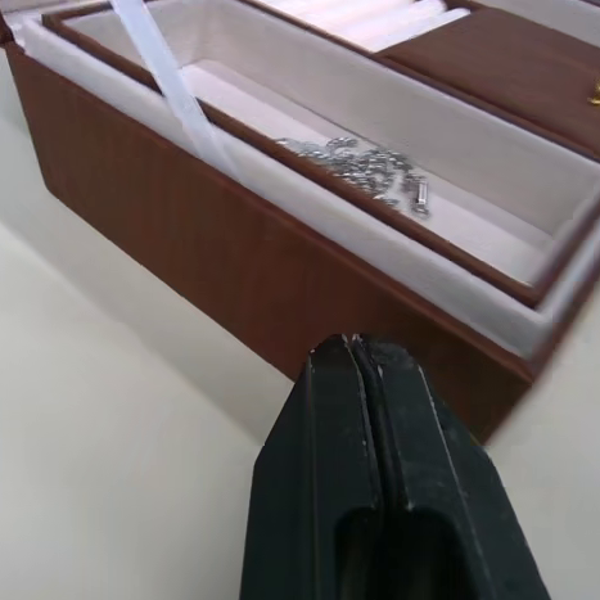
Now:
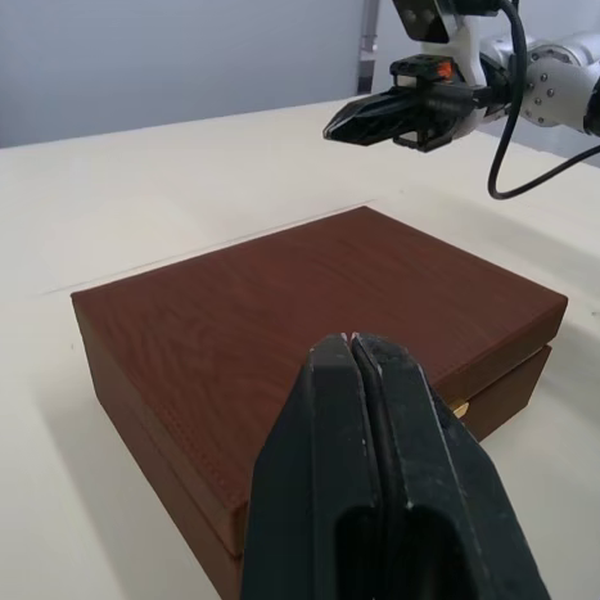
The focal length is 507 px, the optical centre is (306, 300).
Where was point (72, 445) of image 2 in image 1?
[184, 474]
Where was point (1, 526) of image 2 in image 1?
out of view
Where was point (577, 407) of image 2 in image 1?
out of view
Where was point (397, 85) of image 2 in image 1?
out of view
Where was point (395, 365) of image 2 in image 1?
on the gripper
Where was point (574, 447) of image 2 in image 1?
out of view
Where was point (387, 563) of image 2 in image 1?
on the gripper
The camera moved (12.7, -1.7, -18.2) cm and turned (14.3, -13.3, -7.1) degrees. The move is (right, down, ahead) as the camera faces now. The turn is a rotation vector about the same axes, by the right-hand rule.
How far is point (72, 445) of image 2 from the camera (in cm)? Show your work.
Same point in image 1: (184, 474)
Lens distortion: small
With the camera's turn undone = (184, 474) rotated by (-14.3, 13.3, 7.1) degrees = (266, 611)
Parallax in x = 266 - 72 = 194 px
Pixels from centre = 266 - 306 = -40 px
Depth = (focal length · move right - pixels from centre · move ahead) / parallax = (507 · 12.7 - (-40) · (-18.2)) / 194 = (6438.9 - 728) / 194 = 5710.9 / 194 = 29.4 cm
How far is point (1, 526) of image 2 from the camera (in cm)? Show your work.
Same point in image 1: out of view, so can't triangulate
Depth by eye ≈ 25.0 cm
